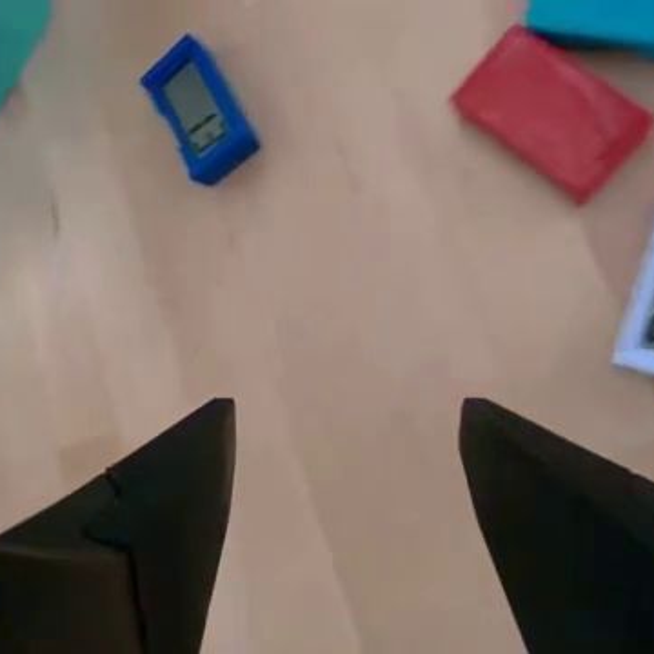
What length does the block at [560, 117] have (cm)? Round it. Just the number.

6

